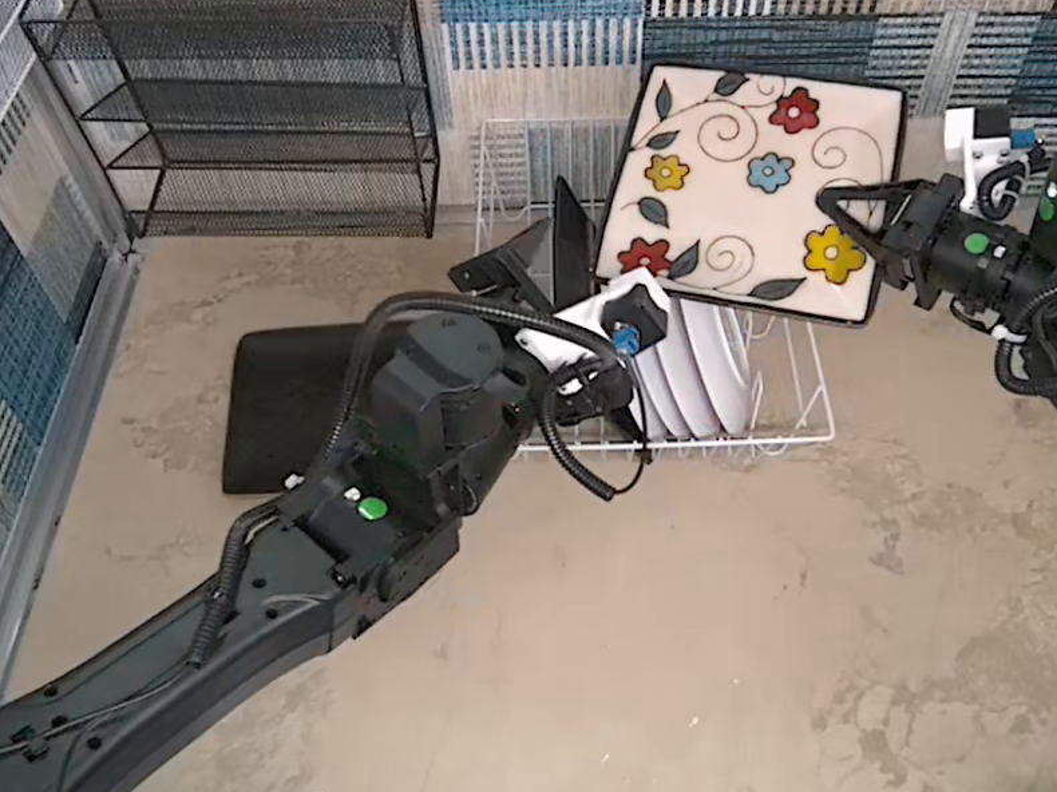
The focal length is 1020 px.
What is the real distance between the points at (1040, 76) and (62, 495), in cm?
113.2
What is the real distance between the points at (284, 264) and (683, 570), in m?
0.583
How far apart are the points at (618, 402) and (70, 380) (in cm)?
75.1
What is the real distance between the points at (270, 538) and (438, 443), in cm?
10.0
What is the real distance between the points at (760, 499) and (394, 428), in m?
0.546
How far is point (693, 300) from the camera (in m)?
0.746
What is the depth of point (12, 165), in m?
1.049
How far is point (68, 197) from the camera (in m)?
1.164
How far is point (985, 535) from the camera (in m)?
0.964
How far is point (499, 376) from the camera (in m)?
0.533
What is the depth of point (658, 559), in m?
0.943
